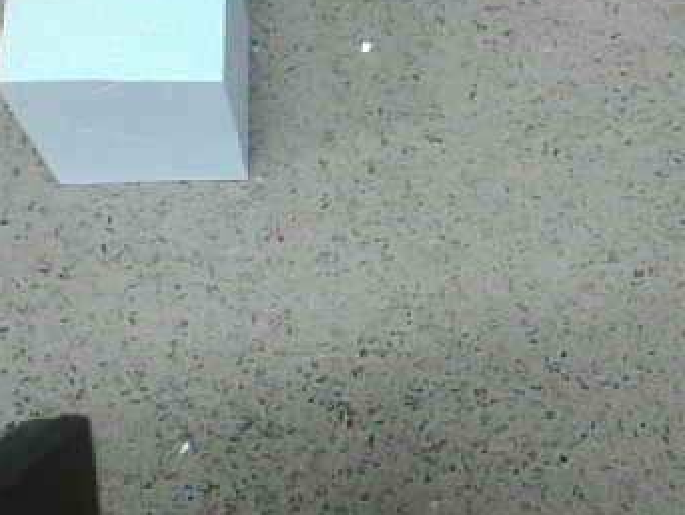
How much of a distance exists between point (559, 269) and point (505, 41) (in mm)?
88

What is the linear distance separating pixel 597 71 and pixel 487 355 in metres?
0.11

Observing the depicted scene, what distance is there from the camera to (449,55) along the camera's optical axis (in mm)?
343

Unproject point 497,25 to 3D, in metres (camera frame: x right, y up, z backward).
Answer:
(0.055, 0.083, -0.347)

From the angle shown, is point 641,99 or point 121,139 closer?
point 121,139

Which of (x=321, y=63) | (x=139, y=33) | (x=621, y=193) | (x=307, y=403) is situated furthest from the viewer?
(x=321, y=63)

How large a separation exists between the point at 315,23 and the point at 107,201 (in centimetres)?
9.5

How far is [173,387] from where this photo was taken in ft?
0.99

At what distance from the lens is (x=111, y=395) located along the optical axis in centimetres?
30.1

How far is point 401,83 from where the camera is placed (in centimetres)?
33.9

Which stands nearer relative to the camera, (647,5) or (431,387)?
(431,387)

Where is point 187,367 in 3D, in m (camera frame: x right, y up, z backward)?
(-0.046, -0.033, -0.303)

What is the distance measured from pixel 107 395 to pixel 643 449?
161 millimetres

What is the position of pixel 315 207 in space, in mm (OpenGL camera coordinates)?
(-9, 16, -322)

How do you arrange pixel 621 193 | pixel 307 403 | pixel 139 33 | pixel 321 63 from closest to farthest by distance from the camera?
pixel 139 33
pixel 307 403
pixel 621 193
pixel 321 63

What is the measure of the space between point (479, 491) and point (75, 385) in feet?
0.41

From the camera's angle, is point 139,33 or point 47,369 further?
point 47,369

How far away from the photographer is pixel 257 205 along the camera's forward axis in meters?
0.32

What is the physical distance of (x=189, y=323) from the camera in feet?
1.01

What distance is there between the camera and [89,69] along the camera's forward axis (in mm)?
273

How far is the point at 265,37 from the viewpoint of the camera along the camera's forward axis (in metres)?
0.35

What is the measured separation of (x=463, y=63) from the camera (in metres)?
0.34
